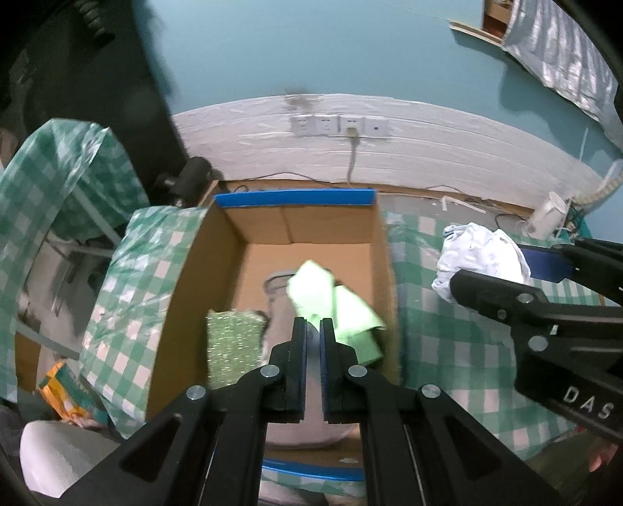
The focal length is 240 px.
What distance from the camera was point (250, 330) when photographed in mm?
270

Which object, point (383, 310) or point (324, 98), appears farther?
point (324, 98)

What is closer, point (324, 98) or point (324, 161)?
point (324, 98)

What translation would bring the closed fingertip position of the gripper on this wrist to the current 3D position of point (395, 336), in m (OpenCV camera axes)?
(0.071, 0.027, 0.053)

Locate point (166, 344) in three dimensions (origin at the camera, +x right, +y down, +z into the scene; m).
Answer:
(-0.152, 0.087, 0.211)

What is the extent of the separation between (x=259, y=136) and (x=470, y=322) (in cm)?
88.9

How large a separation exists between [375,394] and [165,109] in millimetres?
1078

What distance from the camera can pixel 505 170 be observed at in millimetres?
690

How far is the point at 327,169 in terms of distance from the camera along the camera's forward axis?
0.912m

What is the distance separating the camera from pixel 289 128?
0.772 m

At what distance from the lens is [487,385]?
0.768 feet

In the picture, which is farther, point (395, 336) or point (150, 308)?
point (150, 308)

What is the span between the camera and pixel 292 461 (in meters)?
0.157

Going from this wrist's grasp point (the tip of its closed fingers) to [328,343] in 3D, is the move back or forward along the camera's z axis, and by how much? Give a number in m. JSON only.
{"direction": "back", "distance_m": 0.039}

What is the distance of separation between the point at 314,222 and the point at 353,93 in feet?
1.904

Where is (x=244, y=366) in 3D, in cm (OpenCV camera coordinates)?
(-7.9, 12.5, 26.1)

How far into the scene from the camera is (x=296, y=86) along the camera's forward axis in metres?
0.626

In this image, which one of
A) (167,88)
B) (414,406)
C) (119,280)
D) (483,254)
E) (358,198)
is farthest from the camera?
(167,88)

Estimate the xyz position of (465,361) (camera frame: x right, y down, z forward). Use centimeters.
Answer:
(21.5, 13.8, 25.8)

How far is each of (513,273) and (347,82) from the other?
0.763 meters

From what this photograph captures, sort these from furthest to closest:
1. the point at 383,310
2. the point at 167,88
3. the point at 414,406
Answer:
1. the point at 167,88
2. the point at 383,310
3. the point at 414,406

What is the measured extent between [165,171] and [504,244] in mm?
1051

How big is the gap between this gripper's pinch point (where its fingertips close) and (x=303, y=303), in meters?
0.087

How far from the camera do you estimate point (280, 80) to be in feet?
2.007

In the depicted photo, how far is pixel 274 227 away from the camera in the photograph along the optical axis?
0.356m

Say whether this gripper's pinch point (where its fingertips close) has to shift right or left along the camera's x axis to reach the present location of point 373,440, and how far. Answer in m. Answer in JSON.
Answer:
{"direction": "right", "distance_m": 0.017}

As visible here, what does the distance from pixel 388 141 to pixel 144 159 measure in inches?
35.59
